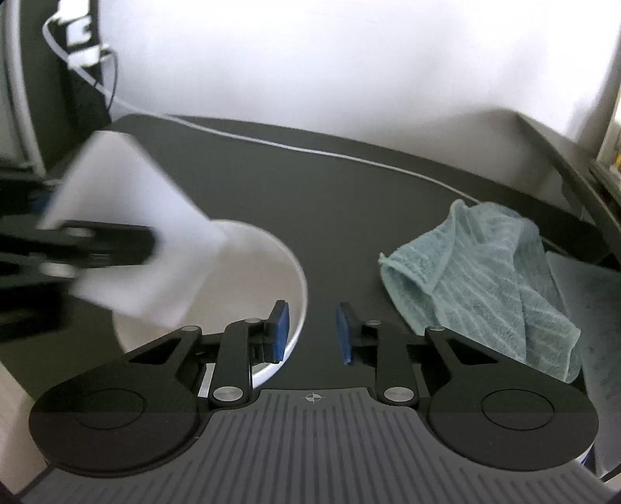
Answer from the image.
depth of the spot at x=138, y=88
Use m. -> The depth is 0.410 m.
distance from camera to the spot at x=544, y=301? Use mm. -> Roughly 183 mm from the viewpoint.
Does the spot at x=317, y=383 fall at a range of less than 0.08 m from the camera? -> No.
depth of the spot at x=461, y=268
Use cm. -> Around 25.0 cm.
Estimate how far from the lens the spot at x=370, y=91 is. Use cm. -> Estimated at 36.5 cm.
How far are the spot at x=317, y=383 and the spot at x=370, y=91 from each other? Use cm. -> Looks like 37.6 cm.
